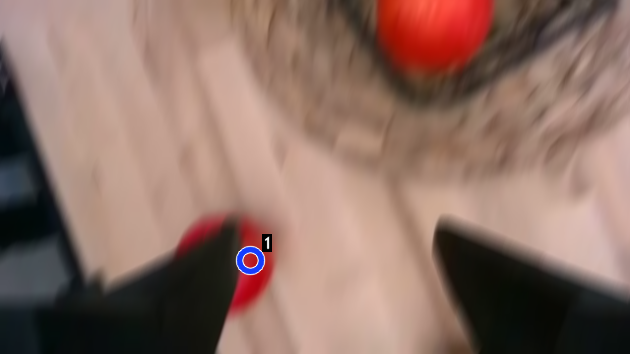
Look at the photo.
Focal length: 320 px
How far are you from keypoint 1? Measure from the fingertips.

~15.3 cm

